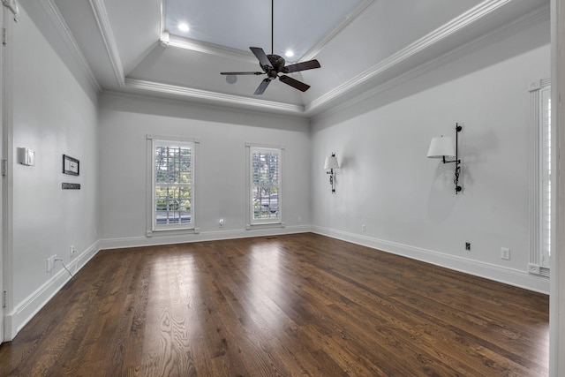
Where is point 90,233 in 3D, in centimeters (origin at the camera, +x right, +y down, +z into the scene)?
(-316, 74, 448)

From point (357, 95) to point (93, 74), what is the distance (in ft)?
15.5

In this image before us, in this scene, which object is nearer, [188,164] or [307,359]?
[307,359]

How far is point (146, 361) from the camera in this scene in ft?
5.81

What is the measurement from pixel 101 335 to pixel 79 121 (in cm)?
317

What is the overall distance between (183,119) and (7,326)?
4533mm

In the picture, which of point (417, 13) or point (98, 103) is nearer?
point (417, 13)

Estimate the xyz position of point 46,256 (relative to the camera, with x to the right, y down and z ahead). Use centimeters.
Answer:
(-240, 69, 277)

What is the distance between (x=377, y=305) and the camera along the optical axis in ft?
8.64

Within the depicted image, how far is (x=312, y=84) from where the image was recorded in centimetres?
597

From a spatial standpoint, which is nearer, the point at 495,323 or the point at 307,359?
the point at 307,359

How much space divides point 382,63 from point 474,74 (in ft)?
4.49

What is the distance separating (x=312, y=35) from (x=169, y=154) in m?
3.61

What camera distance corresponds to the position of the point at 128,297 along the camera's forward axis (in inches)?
111

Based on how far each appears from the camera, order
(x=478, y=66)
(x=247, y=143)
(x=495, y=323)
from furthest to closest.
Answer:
(x=247, y=143), (x=478, y=66), (x=495, y=323)

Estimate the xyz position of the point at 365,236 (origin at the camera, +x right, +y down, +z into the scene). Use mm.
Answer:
(1630, 931, 5320)

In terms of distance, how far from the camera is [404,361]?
177cm

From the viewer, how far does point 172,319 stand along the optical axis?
7.70ft

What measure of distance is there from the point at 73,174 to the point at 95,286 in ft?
4.97

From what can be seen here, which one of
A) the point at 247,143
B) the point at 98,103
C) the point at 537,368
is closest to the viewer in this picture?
the point at 537,368

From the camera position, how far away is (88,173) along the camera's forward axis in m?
4.43

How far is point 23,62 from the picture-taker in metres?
2.31

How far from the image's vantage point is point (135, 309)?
254 centimetres
